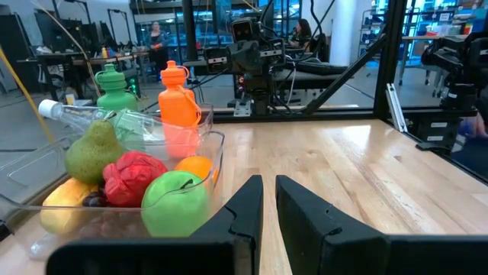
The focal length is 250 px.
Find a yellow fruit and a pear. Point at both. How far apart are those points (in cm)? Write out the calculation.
Yellow fruit: pixel (62, 221), depth ≈ 27.9 cm
Pear: pixel (95, 151), depth ≈ 33.5 cm
Difference in the image plane ≈ 7.7 cm
Depth difference = 33.5 - 27.9 = 5.6 cm
Total distance = √(difference in the image plane² + depth difference²) = √(7.7² + 5.6²) = 9.5 cm
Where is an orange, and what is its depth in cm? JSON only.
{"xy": [195, 164], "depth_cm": 35.9}
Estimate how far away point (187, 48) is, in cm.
119.9
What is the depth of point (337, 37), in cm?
502.4
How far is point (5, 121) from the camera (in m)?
3.895
